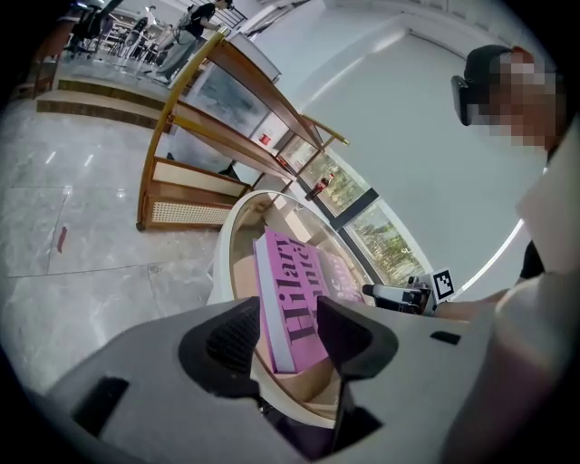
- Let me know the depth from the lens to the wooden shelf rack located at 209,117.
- 17.3 inches.
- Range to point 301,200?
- 32.4 inches.
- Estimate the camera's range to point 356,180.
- 35.6 inches.
